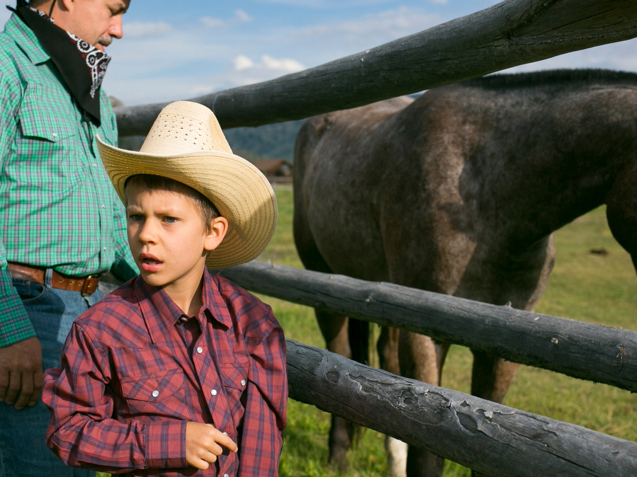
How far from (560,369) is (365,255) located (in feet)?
8.20

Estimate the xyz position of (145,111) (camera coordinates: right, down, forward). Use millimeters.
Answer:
(-1068, -783, 4162)

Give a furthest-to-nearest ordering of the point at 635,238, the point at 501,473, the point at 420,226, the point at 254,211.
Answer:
the point at 420,226 → the point at 635,238 → the point at 254,211 → the point at 501,473

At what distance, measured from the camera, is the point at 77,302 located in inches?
85.8

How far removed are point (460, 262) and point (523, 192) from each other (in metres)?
0.46

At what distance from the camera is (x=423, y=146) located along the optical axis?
386 centimetres

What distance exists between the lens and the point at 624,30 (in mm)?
1809

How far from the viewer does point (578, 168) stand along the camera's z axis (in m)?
3.35

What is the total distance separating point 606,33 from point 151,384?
1.45 metres

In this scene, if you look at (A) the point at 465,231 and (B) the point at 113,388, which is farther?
(A) the point at 465,231

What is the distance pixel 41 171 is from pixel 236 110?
1.39 metres

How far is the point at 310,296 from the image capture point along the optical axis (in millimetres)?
3478

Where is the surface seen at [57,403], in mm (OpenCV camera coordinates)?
(-616, 391, 1554)

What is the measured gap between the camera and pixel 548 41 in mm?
1903

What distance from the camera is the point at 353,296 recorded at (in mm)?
3154

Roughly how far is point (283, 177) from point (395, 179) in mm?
48185

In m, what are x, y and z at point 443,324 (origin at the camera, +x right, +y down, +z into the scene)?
(0.48, 0.34, 2.68)

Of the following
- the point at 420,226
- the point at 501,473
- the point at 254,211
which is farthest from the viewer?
the point at 420,226

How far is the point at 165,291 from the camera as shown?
1733 mm

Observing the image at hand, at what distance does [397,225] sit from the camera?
394 cm

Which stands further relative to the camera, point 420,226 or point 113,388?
point 420,226

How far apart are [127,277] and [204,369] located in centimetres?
99

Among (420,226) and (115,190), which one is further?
(420,226)
